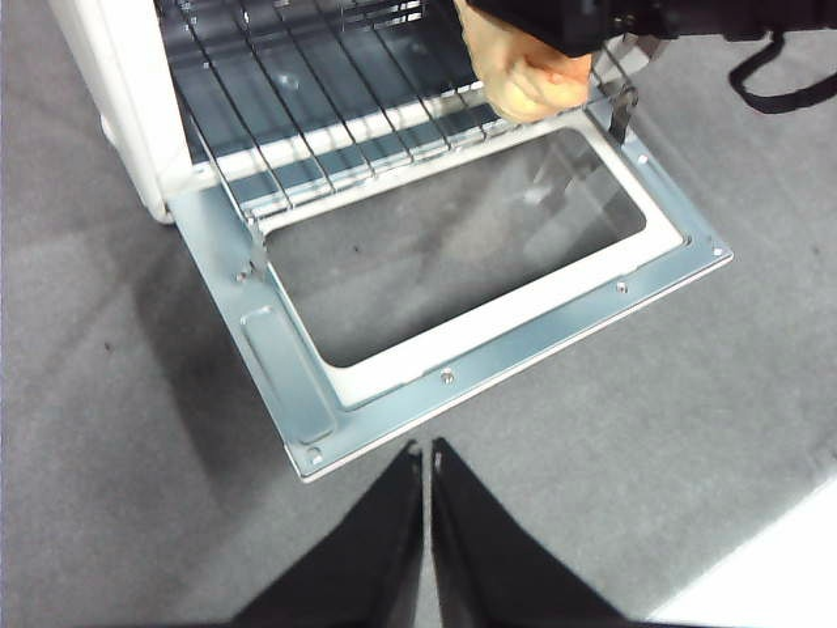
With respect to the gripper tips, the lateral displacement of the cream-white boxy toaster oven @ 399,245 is 18 mm left.
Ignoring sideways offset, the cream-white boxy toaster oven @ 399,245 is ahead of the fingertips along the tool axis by 251 mm.
